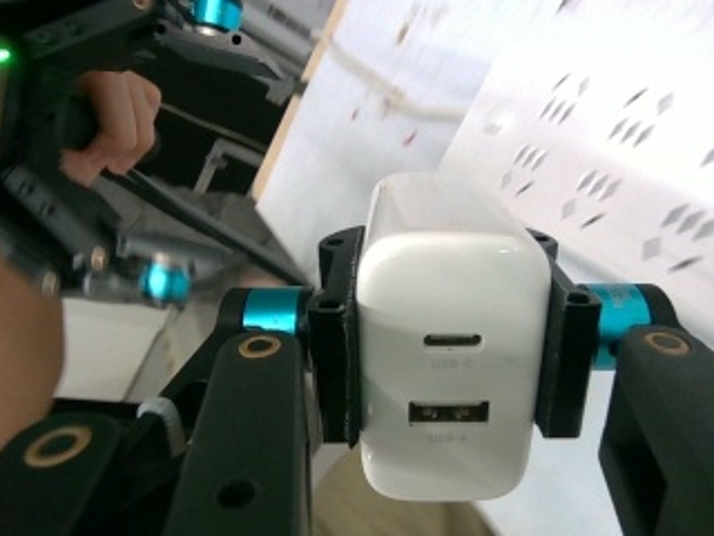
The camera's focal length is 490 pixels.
Question: Give me the depth of the spot at column 668, row 237. Use cm. Reply in plain English.
Answer: 17.3 cm or so.

Question: How far apart, point to point, are the spot at column 503, row 452 and the spot at column 360, row 331 (cm)? Reply in plain English.
Answer: Around 3.6 cm, point to point.

Question: Compared with the spot at column 690, row 316, is the spot at column 503, row 452 closer to the camera? Write 1 for yes and 0 for no.
Answer: 1

Question: What's the depth of the spot at column 360, row 331 in this frame (cm)? Reply in plain English.
Answer: 8.5 cm from the camera.

Question: Is the spot at column 576, row 336 less than 10 cm out from the lens? Write 1 for yes and 0 for no.
Answer: 1

Question: closer one? the spot at column 603, row 90 / the spot at column 630, row 432
Reply in plain English.
Answer: The spot at column 630, row 432 is closest.

